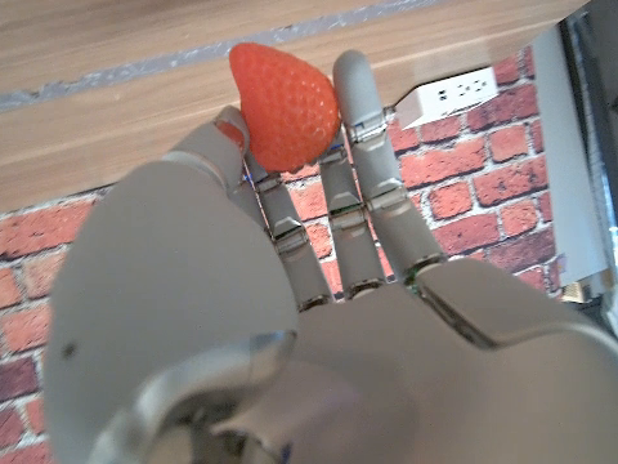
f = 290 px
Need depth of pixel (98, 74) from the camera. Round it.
Roughly 20 cm from the viewpoint.

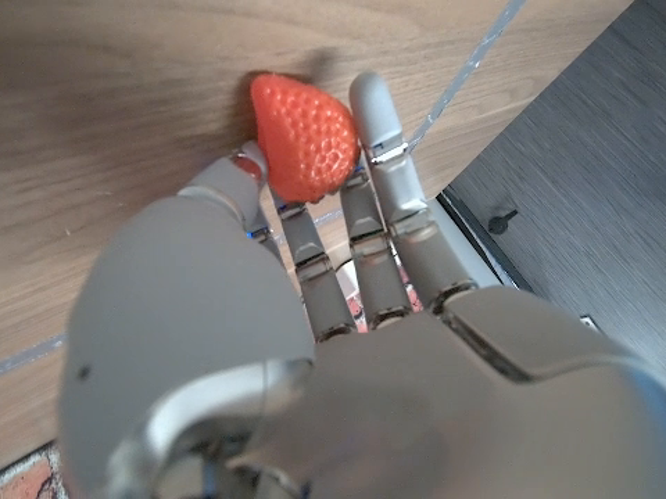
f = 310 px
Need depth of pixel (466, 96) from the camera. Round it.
Roughly 23 cm from the viewpoint.

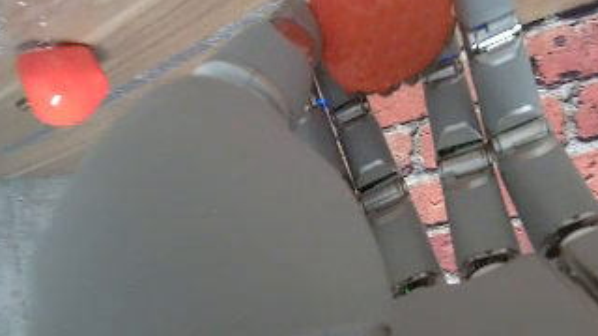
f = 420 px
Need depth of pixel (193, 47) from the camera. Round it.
Roughly 40 cm from the viewpoint.

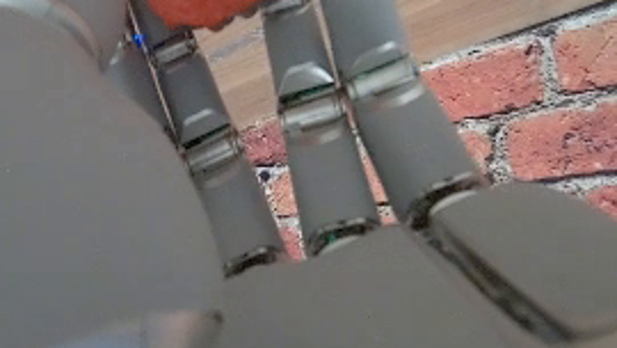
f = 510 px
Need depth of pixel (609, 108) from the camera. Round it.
Roughly 51 cm from the viewpoint.

